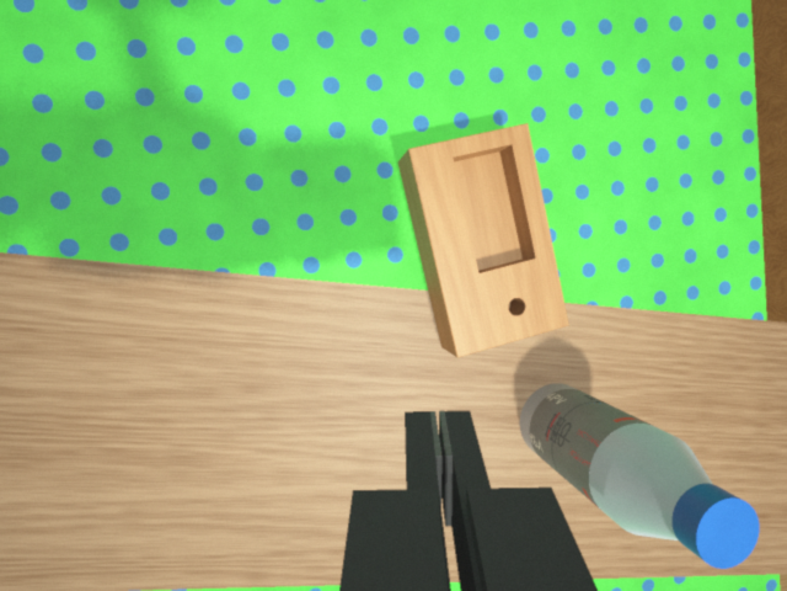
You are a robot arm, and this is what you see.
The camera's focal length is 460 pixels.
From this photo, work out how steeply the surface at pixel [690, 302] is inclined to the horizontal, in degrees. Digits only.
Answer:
0
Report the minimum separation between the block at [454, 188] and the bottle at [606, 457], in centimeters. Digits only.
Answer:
5
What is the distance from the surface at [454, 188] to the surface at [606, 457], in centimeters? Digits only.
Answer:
16
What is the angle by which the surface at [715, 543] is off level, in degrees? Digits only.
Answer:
0
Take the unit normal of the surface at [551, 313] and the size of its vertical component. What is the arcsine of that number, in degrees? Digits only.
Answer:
90
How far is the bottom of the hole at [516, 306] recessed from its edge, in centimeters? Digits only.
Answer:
2
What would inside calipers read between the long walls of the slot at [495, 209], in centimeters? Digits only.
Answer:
4
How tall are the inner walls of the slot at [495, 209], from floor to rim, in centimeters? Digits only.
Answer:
2
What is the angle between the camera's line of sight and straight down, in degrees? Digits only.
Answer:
10
